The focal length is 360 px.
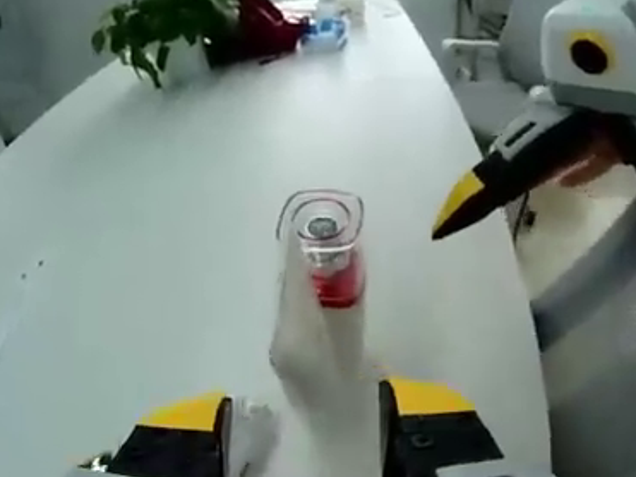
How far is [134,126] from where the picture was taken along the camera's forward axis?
0.658 m

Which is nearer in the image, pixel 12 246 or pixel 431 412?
pixel 431 412

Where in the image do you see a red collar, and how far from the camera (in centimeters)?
(336, 285), 18.1 centimeters

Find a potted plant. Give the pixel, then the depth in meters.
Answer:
(163,12), 0.635 meters

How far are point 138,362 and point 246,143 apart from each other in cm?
36.4

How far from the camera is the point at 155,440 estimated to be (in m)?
0.075

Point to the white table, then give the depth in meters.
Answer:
[78,285], 0.370 meters

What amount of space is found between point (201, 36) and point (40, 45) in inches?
94.58

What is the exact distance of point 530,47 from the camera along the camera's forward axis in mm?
1241

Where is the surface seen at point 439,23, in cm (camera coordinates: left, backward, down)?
(-79.4, -190.4, -132.9)

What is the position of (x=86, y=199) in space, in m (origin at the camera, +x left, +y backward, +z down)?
(0.367, -0.493, -0.058)

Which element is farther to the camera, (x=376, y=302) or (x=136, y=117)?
(x=136, y=117)

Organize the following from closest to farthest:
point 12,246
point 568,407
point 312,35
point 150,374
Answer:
point 568,407, point 150,374, point 12,246, point 312,35

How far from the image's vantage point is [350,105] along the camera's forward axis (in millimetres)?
592

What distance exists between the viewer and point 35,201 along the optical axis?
0.519 metres

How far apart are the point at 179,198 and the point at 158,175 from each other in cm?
8.2

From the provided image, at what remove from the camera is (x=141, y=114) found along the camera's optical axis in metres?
0.701

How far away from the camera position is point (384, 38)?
861mm

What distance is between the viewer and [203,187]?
473 mm

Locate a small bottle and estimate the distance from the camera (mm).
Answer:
[328, 11], 840 mm

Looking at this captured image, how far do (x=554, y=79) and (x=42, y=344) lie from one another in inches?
20.58
